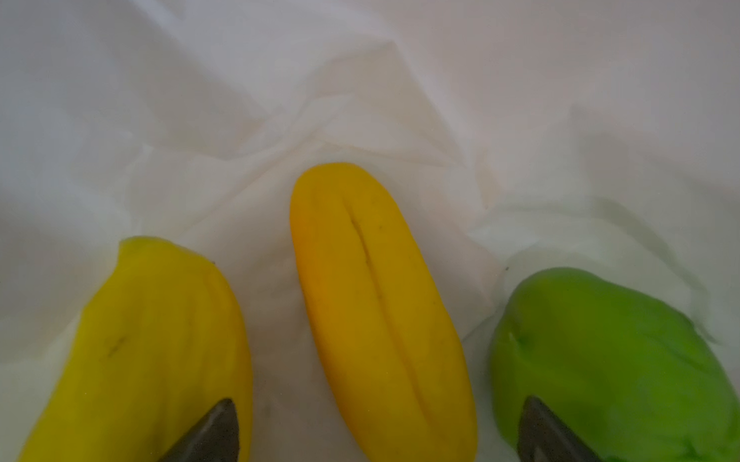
The depth of the point at (443, 390) is 0.110 meters.
The Euclidean distance from the point at (670, 399) to the point at (277, 401) measures 0.133 meters.
The direct distance between the point at (0, 215) and the point at (364, 246) works out to 0.175 meters.
The point at (277, 401) is more remote from the camera than the point at (670, 399) by 0.043 meters.
